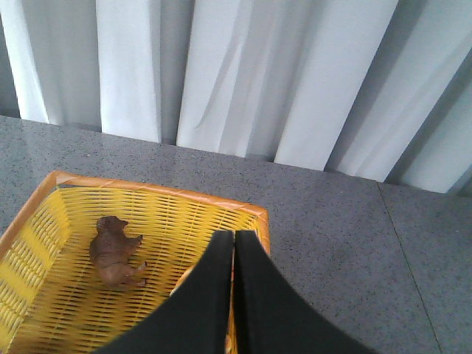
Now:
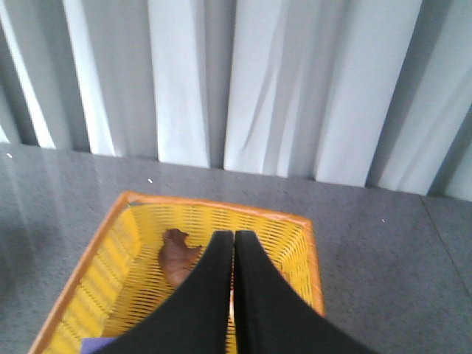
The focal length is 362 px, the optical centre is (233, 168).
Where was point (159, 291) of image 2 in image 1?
[88, 288]
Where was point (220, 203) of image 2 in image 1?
[166, 188]
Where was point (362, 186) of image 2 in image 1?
[321, 169]
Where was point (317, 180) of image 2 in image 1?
[276, 162]
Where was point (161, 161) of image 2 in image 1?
[103, 132]
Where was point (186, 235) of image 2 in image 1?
[125, 223]
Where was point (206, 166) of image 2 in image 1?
[157, 141]
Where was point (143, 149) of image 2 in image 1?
[83, 117]
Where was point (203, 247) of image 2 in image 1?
[144, 237]
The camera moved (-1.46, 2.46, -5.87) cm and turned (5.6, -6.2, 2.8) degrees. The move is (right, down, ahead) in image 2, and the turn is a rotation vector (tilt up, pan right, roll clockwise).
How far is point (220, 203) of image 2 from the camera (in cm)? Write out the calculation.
In image 1: (166, 188)
Lens distortion: small
With the camera's turn undone = (166, 188) rotated by (-5.6, 6.2, -2.8) degrees = (207, 226)
Disparity in y = 226 − 203 = 23 px
Pixels from centre = 226 − 168 = 58 px
Depth = (focal length × move down − pixels from centre × move ahead) ÷ disparity = (362 × 2.46 − 58 × (-5.87)) ÷ 23 = (890.52 − (-340.46)) ÷ 23 = 1230.98 ÷ 23 = 53.5 cm
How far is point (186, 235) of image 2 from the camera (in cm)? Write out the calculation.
In image 1: (125, 223)
Lens distortion: small
With the camera's turn undone = (125, 223) rotated by (-5.6, 6.2, -2.8) degrees = (168, 262)
Disparity in y = 262 − 235 = 27 px
Pixels from centre = 262 − 168 = 94 px
Depth = (focal length × move down − pixels from centre × move ahead) ÷ disparity = (362 × 2.46 − 94 × (-5.87)) ÷ 27 = (890.52 − (-551.78)) ÷ 27 = 1442.3 ÷ 27 = 53.4 cm
